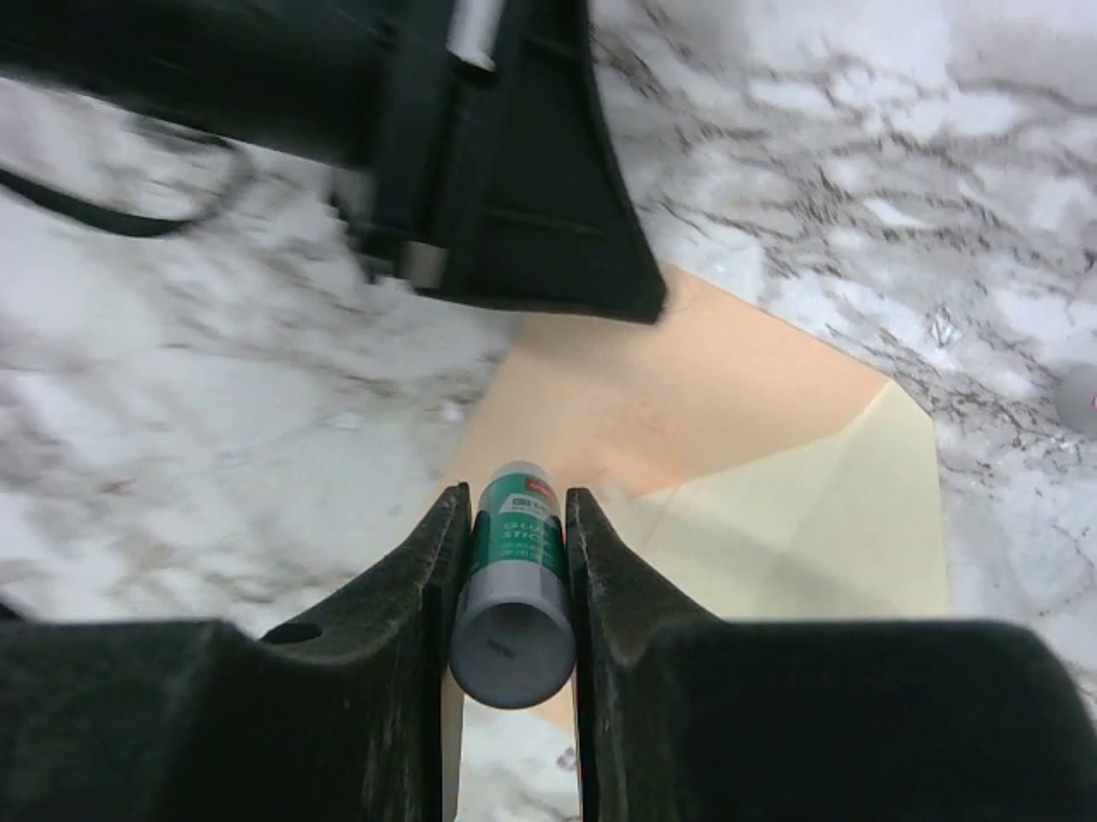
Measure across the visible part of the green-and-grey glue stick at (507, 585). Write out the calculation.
Physical size ≈ 1.7 cm
Opposite edges: (463, 585), (568, 585)
Size in the image = 568 - 463 = 105 px
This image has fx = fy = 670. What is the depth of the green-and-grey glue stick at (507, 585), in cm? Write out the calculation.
Distance from the camera = focal length × physical size / size in the image = 670 × 1.7 / 105 = 10.8 cm
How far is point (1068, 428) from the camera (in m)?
0.20
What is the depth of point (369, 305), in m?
0.24
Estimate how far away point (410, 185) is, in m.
0.14
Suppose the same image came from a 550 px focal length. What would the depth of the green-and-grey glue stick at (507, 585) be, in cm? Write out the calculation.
Distance from the camera = focal length × physical size / size in the image = 550 × 1.7 / 105 = 8.9 cm
